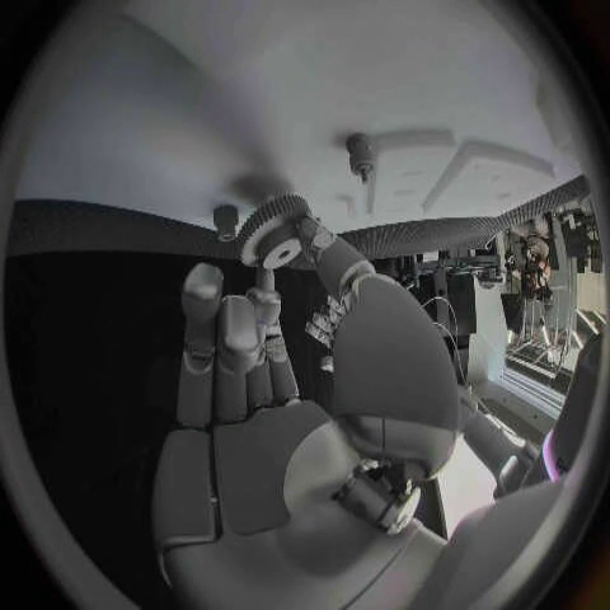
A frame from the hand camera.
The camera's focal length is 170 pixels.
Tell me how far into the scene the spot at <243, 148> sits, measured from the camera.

I'd estimate 72 mm.

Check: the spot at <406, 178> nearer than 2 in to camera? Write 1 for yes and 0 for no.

0

